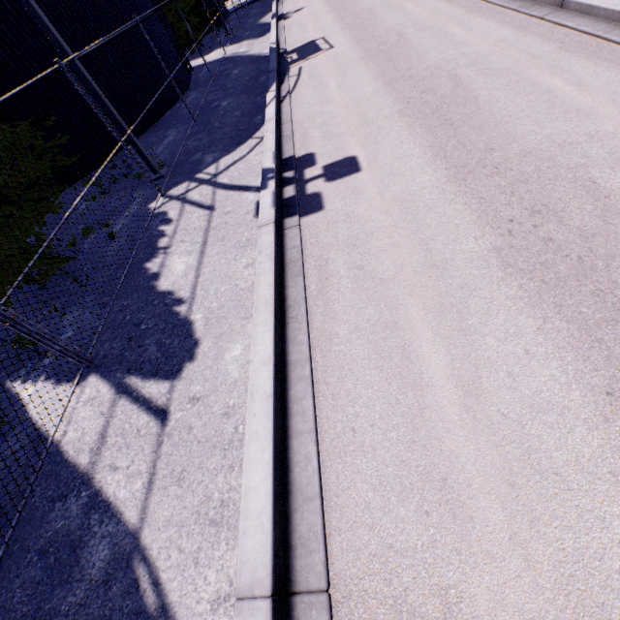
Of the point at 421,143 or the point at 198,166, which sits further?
the point at 198,166

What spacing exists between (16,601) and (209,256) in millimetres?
5414

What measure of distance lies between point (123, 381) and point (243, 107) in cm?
1110

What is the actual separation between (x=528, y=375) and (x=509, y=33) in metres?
9.32

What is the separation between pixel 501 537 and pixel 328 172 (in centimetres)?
635

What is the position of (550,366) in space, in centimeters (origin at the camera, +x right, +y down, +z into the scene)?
(233, 55, 301)

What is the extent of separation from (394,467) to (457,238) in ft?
10.3

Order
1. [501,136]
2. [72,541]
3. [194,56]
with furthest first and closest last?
1. [194,56]
2. [501,136]
3. [72,541]

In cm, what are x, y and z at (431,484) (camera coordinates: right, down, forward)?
(108, 156, 276)

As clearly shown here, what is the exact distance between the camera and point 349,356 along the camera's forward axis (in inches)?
150

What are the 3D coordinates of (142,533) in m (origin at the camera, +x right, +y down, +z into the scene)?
(-1.91, 2.56, 3.55)

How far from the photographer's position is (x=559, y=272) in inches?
140

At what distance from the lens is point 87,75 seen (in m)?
7.61

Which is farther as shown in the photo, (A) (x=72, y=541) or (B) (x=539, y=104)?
(B) (x=539, y=104)

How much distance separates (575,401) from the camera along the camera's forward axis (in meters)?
2.77

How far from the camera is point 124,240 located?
25.1 ft

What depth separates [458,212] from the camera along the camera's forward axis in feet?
15.2

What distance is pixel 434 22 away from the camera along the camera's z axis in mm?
10023

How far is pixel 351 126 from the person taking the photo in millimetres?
7543

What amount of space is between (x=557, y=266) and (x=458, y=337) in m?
1.46

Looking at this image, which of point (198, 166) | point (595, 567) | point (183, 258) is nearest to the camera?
point (595, 567)

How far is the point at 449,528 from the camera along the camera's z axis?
8.34ft
